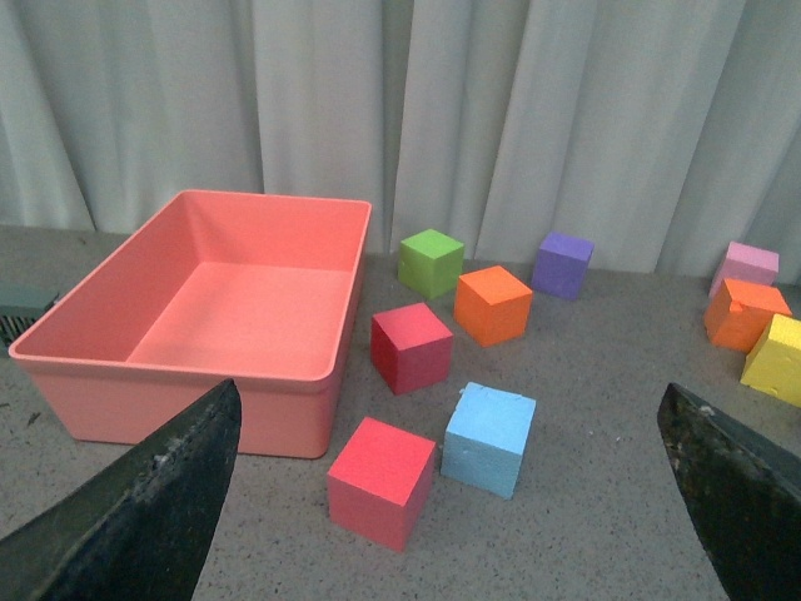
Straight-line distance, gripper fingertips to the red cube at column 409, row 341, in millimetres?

369

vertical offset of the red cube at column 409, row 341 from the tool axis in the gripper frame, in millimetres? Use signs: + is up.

-195

